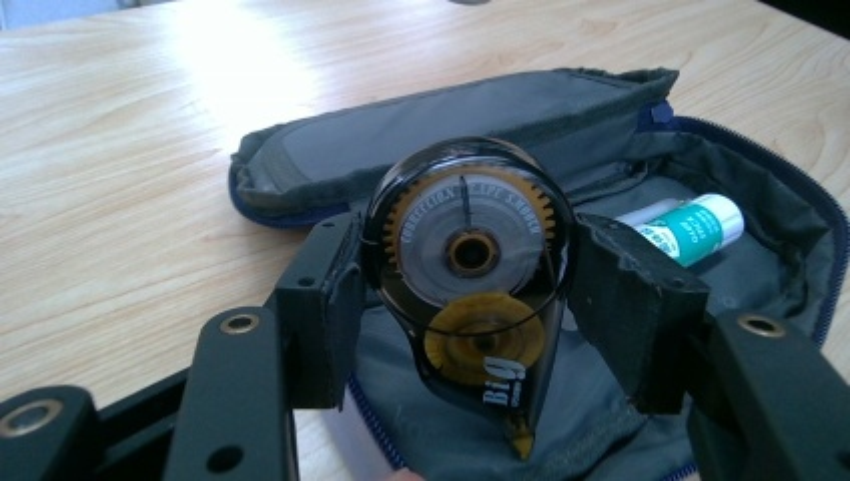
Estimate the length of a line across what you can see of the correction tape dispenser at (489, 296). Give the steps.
Physical span ≈ 4.4 cm
Opposite edges: (374, 285), (564, 304)
Span in the image = √((564 − 374)² + (304 − 285)²) = 191 px
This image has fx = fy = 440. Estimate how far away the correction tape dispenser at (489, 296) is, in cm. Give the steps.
Distance from the camera = focal length × physical span / span in the image = 440 × 4.4 / 191 = 10.1 cm
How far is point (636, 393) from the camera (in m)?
0.076
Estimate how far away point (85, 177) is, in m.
0.217
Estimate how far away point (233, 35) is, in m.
0.310
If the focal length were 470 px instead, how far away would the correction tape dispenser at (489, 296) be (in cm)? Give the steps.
Distance from the camera = focal length × physical span / span in the image = 470 × 4.4 / 191 = 10.8 cm
